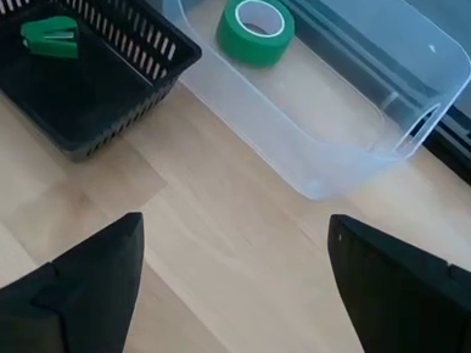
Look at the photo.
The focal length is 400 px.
(1) To start with the rightmost of the two items in the image, which should the arm pick up, the green stapler or the green tape roll?
Solution: the green tape roll
(2) Seen from the camera, does reaching the green stapler from its left put the hand between the green tape roll and the green stapler?
Solution: no
